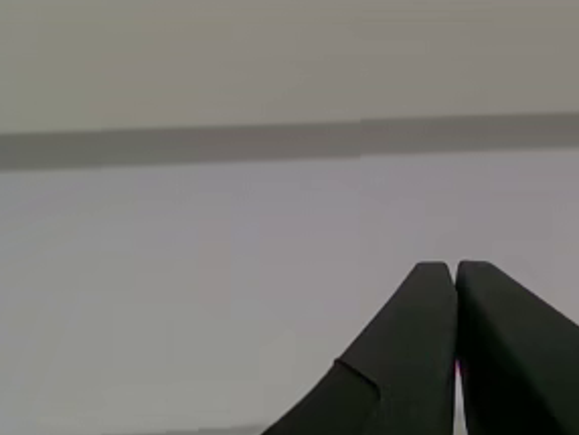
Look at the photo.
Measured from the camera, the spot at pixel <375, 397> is 6.6 cm away.
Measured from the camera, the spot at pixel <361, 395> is 6.7 cm away.
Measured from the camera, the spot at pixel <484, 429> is 8.6 cm away.
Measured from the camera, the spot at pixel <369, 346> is 7.6 cm away.
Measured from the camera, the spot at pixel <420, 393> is 6.7 cm away.
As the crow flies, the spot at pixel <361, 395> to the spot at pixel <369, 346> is 1.0 cm.
